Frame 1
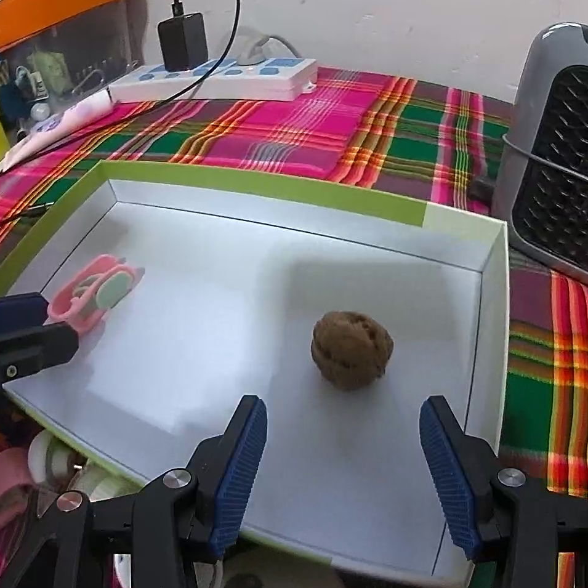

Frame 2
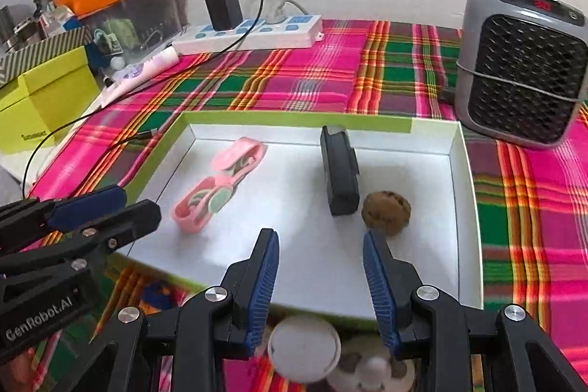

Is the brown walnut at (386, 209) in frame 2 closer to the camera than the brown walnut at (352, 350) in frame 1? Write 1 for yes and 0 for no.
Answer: 0
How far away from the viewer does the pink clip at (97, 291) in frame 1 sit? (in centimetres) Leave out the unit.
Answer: 15.9
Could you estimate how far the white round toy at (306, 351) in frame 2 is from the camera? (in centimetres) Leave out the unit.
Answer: 11.6
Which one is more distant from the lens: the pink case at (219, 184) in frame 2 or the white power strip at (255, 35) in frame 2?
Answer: white power strip
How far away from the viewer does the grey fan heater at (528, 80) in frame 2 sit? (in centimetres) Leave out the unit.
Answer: 18.0
